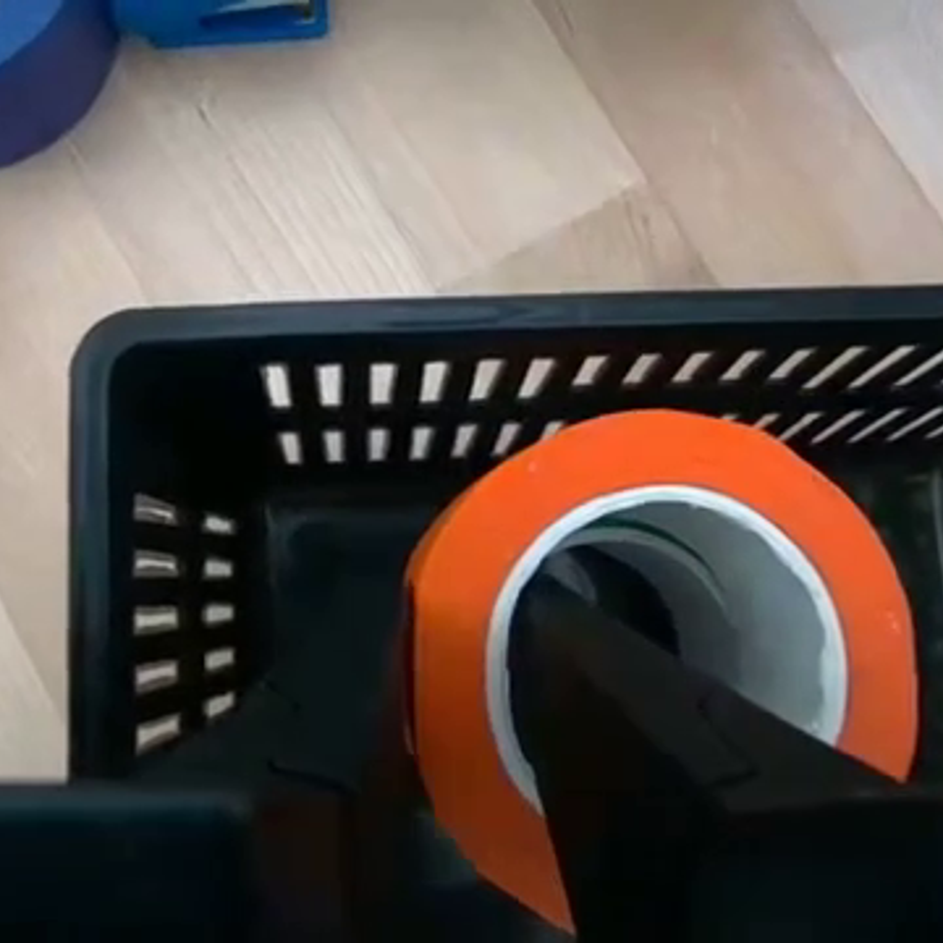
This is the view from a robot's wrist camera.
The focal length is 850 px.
Prompt: Should the end effector go left or right so it's aligned with the orange tape roll at (x=656, y=472)?
Response: Right

Prompt: In the wrist camera, up or down from the end effector centerline, how far is the orange tape roll at (x=656, y=472)?
Response: Up: 23 millimetres

Prompt: How far is the orange tape roll at (x=656, y=472) from me, looking through this camera?
Response: 92 millimetres

